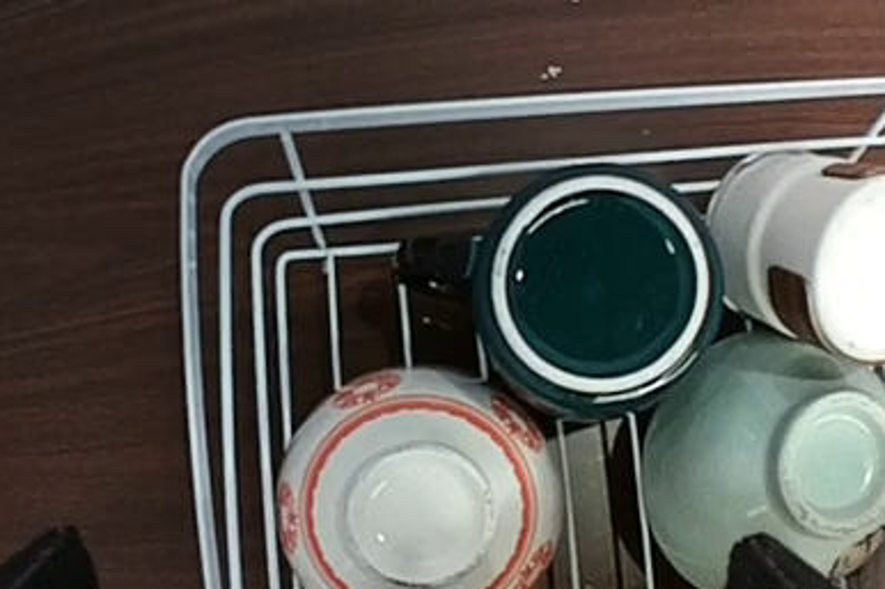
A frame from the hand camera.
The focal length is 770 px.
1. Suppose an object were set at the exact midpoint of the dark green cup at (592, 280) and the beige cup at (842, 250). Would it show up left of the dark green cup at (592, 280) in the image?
no
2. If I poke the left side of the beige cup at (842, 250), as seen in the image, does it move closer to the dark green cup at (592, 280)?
no
